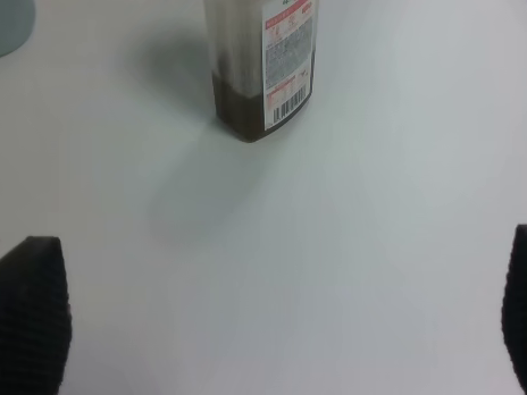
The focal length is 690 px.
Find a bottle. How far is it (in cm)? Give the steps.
Pixel: (259, 19)
Edge pixels: (204, 6), (317, 14)
Span in pixels = √((317 - 204)² + (14 - 6)²) = 113 px
Real span ≈ 6.1 cm
Distance from the camera = focal length · real span / span in pixels = 690 · 6.1 / 113 = 37.2 cm
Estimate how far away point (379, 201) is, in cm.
40.1
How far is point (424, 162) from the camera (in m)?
0.419
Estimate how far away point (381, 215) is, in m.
0.396
